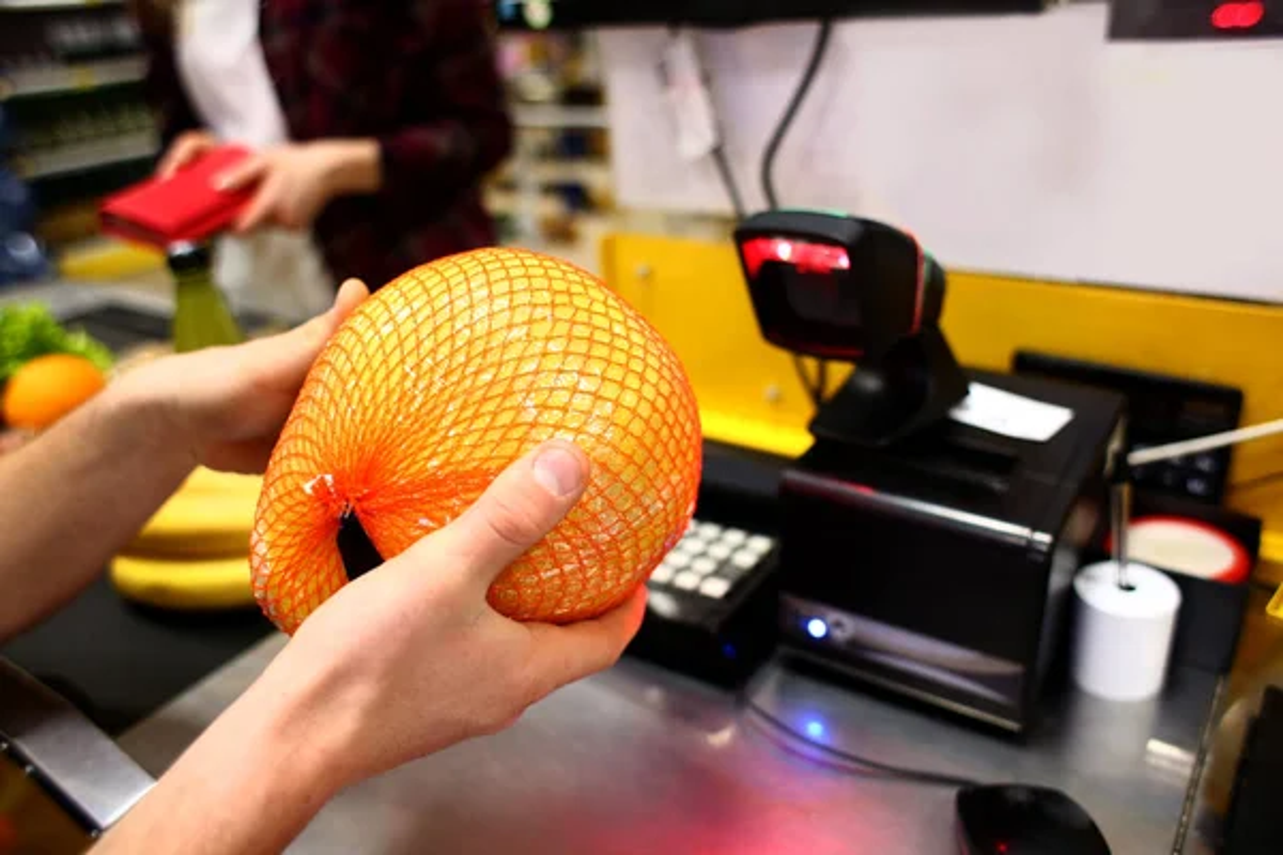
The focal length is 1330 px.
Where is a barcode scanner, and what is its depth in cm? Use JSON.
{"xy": [856, 317], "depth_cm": 70.9}
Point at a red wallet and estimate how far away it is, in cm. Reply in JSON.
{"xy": [176, 204], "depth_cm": 112.1}
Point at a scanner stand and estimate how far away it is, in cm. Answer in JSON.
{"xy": [894, 394], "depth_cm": 76.0}
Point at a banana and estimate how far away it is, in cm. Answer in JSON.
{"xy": [184, 582], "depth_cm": 85.0}
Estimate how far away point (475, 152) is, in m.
1.34
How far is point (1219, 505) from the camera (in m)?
0.81
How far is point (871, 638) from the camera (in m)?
0.74
